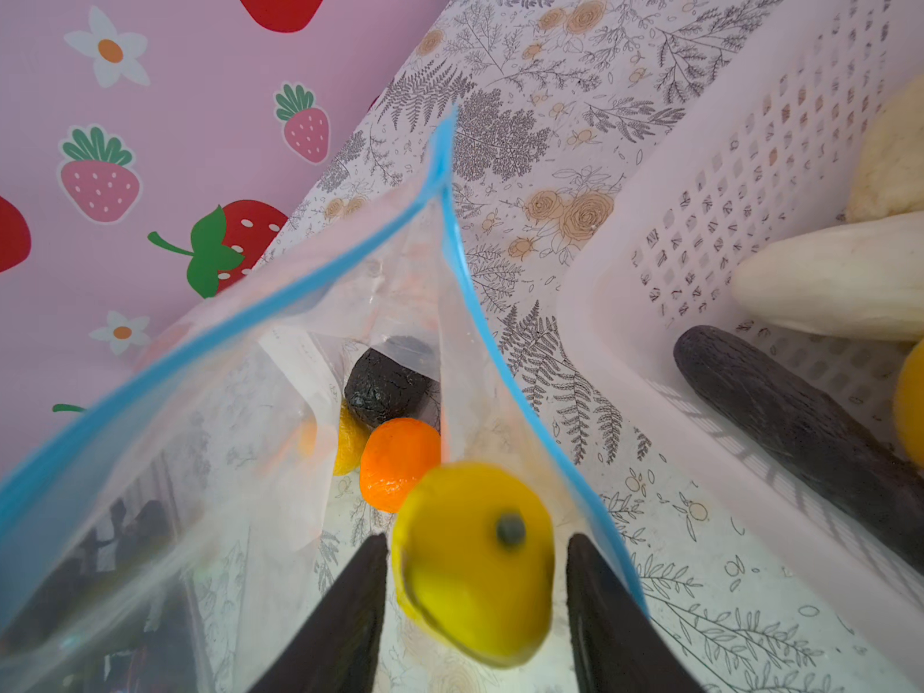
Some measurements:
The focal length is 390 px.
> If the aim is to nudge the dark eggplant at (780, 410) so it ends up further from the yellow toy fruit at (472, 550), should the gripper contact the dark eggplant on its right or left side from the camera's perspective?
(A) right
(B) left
(B) left
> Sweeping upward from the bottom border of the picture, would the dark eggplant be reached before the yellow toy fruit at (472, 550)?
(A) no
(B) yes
(A) no
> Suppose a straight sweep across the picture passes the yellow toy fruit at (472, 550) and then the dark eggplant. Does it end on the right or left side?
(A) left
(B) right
(B) right
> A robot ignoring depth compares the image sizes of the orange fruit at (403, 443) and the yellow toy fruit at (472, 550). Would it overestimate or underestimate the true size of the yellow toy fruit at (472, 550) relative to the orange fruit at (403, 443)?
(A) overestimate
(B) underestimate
(A) overestimate
